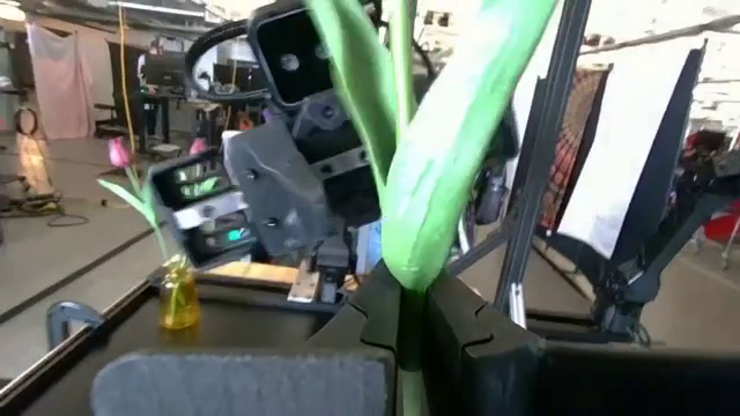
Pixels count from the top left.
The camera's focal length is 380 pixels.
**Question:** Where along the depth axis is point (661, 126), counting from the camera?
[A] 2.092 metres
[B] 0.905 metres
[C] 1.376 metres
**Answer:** A

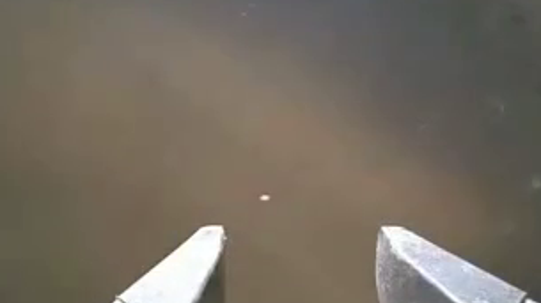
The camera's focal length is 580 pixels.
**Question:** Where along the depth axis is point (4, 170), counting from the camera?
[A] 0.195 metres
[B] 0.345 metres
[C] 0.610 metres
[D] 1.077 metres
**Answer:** B

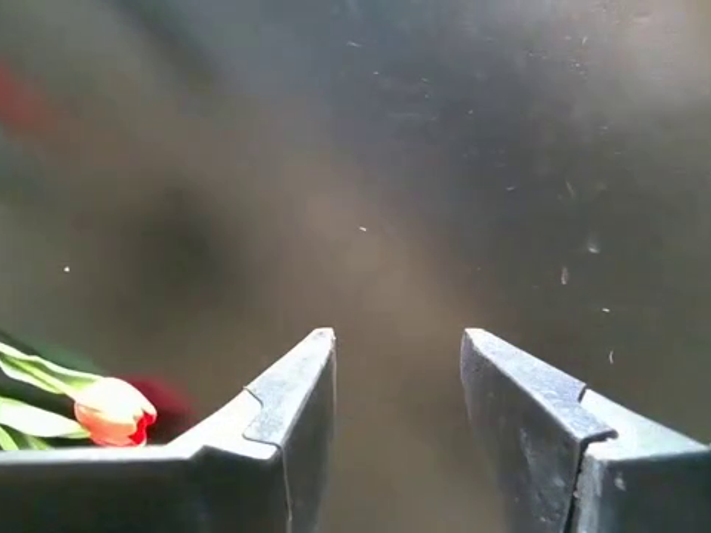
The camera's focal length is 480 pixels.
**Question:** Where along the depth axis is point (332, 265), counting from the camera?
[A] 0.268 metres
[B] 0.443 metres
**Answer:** A

